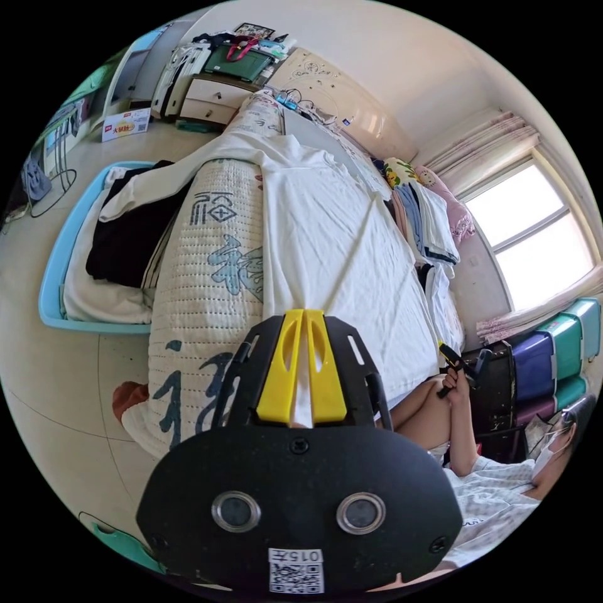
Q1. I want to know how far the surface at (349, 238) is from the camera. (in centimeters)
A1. Roughly 29.1 centimeters

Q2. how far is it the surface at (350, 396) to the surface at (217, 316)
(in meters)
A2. Roughly 0.121 meters

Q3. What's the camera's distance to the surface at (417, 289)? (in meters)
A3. Roughly 0.425 meters

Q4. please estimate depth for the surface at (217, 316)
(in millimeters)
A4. Roughly 139 millimeters

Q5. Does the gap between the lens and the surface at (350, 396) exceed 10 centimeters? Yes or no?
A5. No

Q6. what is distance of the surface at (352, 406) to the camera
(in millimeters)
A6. Roughly 61 millimeters

